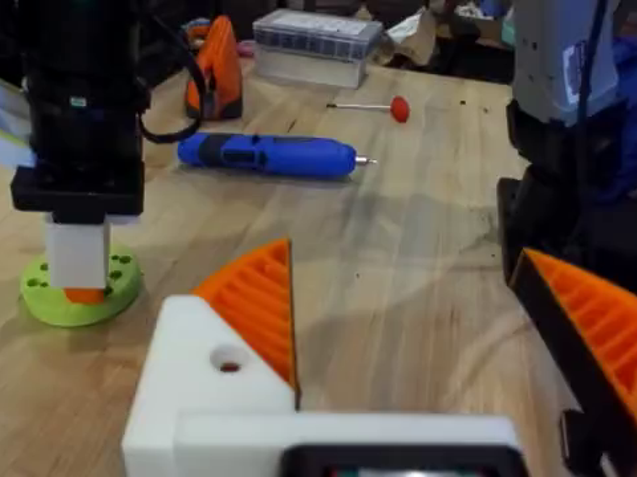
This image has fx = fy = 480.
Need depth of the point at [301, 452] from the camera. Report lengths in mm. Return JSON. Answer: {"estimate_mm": 98}
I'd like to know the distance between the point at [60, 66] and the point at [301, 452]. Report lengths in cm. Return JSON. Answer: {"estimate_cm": 22.5}
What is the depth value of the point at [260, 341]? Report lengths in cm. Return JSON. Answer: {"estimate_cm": 14.4}
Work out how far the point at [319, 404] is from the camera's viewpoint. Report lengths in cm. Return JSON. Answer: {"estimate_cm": 32.3}
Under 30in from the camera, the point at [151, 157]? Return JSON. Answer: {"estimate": true}
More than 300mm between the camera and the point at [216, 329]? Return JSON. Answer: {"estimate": false}
